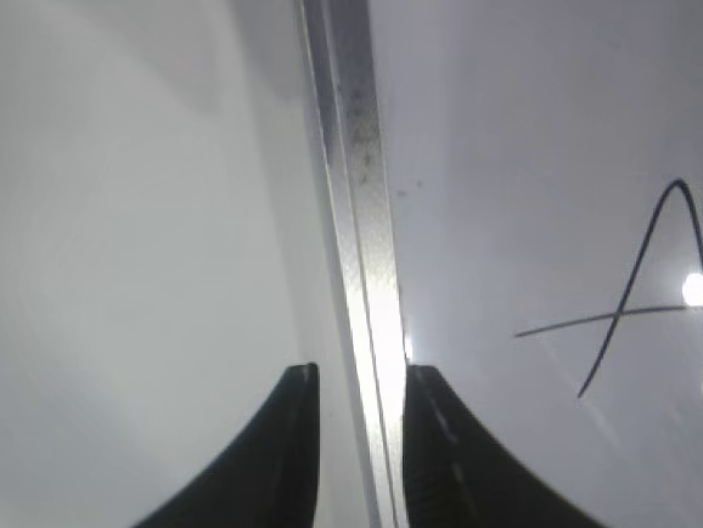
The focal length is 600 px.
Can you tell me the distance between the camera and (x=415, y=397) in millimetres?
103

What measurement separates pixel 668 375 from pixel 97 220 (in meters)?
0.208

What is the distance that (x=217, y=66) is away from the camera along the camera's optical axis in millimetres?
156

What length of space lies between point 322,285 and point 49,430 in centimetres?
10.4

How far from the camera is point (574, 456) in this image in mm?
243

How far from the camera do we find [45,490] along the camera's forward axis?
0.698 ft

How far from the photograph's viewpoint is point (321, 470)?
0.228 m

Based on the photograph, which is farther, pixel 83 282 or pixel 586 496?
pixel 586 496

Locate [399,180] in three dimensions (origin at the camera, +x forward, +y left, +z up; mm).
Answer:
(177, -14, 25)

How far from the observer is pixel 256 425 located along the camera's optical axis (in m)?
0.091

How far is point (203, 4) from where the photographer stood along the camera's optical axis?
0.149m

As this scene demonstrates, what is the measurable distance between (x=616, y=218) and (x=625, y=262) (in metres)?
0.018

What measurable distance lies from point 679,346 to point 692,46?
0.108 meters

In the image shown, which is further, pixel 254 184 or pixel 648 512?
pixel 648 512

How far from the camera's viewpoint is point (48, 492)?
213 millimetres

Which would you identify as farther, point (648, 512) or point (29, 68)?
point (648, 512)

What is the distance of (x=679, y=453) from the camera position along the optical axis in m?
0.251

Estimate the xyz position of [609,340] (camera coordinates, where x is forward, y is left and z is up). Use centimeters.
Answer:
(21.7, -9.3, -2.7)

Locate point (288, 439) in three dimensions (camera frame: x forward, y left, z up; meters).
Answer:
(0.088, 0.009, -0.025)

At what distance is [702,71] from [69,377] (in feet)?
0.702

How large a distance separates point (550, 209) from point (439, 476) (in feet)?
0.408
